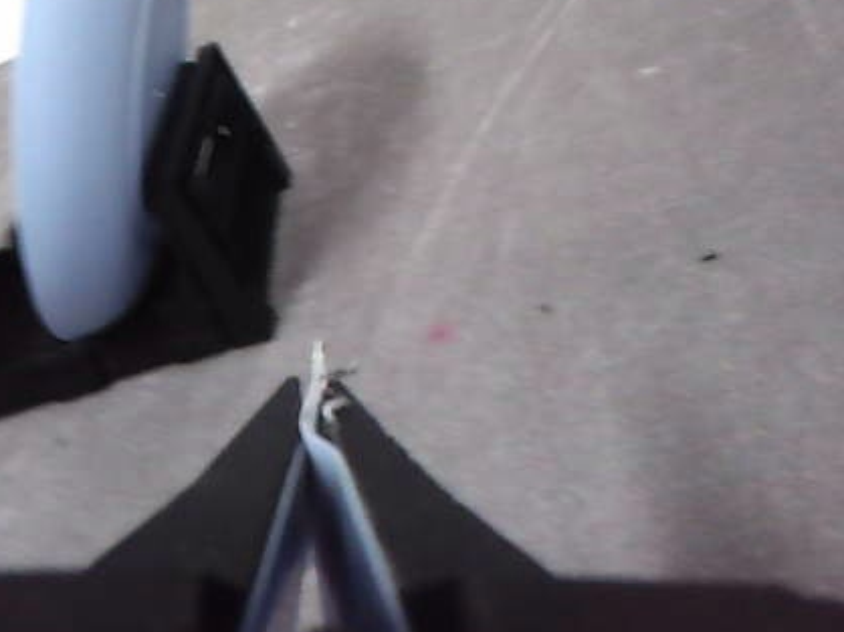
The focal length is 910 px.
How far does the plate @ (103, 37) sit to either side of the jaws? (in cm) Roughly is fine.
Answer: The horizontal offset in the image from the tool tip to the plate @ (103, 37) is 7 cm to the left.
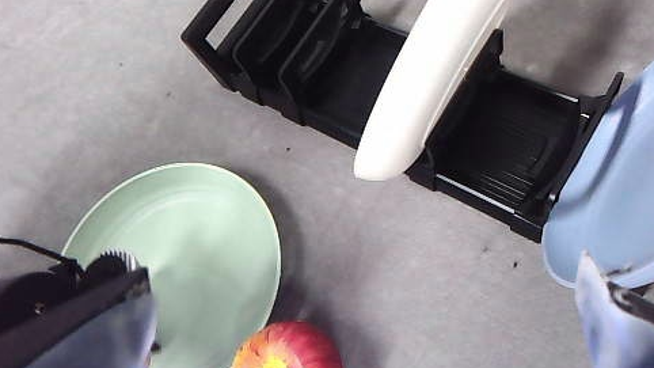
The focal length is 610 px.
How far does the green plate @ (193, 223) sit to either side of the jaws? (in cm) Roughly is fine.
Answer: The horizontal offset in the image from the tool tip to the green plate @ (193, 223) is 15 cm to the left.
